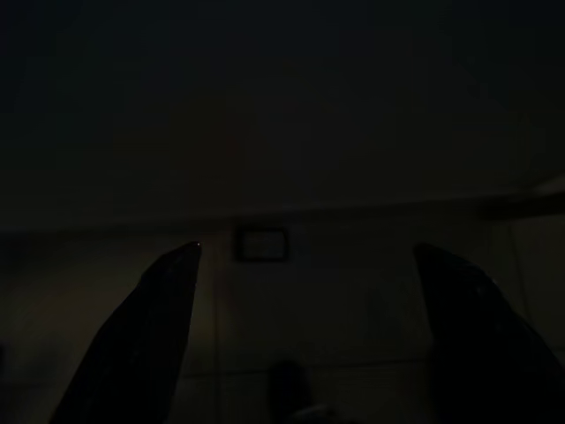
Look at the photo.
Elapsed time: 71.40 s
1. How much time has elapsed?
71.40 s
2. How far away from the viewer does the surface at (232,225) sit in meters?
0.676
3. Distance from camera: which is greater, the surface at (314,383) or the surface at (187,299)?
surface at (314,383)
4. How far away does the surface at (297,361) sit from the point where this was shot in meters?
0.630
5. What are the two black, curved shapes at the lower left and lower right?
They are the fingers of the gripper.
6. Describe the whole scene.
The photo is very dark, with a plain surface filling the upper part and what looks like a tiled surface below it. A small dark-edged rectangle sits near the middle, where the two surfaces meet. Two black gripper fingers reach in from the lower left and lower right, and a dark rounded shape is at the bottom between them.
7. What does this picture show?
It shows a very dim view of a plain surface above tile-like panels, with a small dark-framed rectangle near the middle and black gripper fingers at the lower sides.
